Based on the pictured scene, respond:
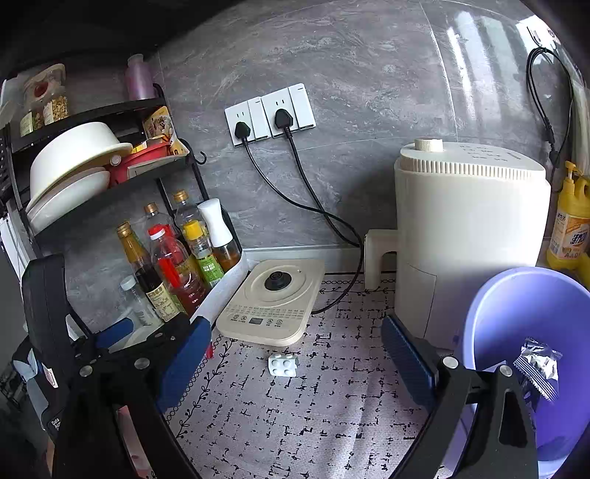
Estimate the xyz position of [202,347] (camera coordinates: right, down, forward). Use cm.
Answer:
(-4.3, 4.4, 9.4)

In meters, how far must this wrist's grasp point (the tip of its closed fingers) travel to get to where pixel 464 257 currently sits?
0.18

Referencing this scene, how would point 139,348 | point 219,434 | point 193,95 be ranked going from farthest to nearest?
point 193,95 → point 219,434 → point 139,348

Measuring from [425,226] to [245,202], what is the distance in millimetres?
400

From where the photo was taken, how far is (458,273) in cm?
19.0

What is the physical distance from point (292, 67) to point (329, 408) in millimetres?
546

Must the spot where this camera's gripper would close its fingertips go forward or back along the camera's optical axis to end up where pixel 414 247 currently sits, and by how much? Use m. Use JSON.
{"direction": "forward", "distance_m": 0.097}

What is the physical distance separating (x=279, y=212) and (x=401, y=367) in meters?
0.44

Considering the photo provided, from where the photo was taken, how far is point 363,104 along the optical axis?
12.50 inches

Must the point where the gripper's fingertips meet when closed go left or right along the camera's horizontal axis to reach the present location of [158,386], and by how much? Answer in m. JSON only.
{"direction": "left", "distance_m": 0.048}

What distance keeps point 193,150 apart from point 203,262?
10.57 inches

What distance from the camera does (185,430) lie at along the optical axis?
0.755 ft

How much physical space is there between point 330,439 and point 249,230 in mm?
468

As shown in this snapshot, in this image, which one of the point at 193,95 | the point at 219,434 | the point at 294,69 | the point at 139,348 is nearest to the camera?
the point at 139,348

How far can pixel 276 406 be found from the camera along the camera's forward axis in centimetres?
25.8

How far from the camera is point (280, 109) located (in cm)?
34.7

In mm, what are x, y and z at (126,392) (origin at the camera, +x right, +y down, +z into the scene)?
(-54, 45, 47)

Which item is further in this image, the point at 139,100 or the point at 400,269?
the point at 139,100

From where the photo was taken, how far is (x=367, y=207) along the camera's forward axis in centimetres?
42.1

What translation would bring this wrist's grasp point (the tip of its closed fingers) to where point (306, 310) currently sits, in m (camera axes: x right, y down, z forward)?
(0.018, 0.061, 0.246)

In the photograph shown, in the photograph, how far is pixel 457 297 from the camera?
0.20 metres

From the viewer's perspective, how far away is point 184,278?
423mm

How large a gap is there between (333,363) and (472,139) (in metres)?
0.45

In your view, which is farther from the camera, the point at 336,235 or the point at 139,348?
the point at 336,235

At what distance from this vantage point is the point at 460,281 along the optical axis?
0.19m

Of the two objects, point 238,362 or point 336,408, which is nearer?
point 336,408

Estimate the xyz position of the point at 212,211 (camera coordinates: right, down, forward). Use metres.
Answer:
(-0.176, -0.089, 0.460)
